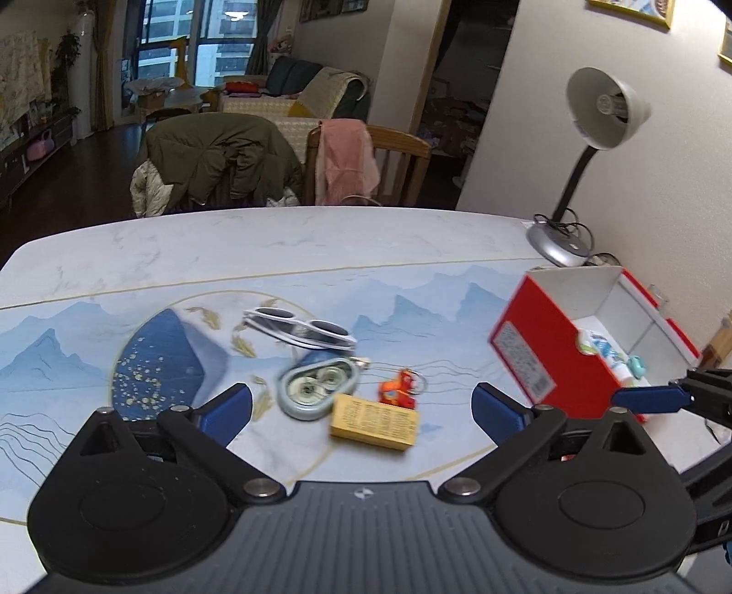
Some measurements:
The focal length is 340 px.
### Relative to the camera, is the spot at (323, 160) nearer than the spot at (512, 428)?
no

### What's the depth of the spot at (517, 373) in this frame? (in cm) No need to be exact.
38 cm

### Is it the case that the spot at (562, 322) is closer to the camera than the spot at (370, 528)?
no

